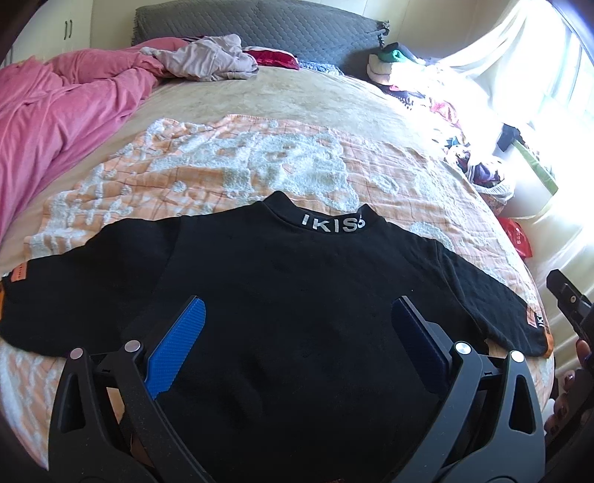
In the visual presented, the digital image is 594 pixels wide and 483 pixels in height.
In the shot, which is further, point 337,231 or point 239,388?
point 337,231

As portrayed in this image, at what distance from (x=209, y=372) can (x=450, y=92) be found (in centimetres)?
198.0

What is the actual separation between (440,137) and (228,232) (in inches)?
70.10

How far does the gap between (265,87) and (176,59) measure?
1.413 feet

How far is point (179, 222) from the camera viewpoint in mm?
240

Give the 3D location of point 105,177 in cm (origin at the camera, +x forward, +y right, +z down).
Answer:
(27.5, -32.0, -10.1)

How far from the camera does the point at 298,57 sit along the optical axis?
4.669ft

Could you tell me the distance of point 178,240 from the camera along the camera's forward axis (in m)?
0.23

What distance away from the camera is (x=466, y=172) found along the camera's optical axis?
1.14 metres

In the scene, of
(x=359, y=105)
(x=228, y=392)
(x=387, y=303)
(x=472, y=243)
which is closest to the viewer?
(x=228, y=392)

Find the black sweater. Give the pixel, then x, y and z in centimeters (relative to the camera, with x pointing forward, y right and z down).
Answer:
(281, 282), at (22.9, -1.5, 4.6)

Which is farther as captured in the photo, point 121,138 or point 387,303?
point 121,138

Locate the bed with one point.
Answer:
(281, 93)

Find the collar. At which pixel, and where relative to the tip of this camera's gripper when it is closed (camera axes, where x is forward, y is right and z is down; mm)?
[334,223], offset (162, 49, -52)

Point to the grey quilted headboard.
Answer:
[259, 26]

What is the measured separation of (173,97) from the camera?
0.60m

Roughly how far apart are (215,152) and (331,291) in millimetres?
310

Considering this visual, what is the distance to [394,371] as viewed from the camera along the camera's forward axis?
0.19 metres

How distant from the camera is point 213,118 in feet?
1.63

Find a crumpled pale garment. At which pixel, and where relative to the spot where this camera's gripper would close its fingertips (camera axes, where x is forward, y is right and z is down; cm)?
(211, 60), offset (58.4, -36.5, -79.5)

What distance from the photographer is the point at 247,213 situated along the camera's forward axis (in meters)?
0.27

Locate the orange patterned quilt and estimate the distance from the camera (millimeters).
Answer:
[230, 159], 359 millimeters

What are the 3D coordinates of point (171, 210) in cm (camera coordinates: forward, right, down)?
(27.0, -16.6, -3.5)
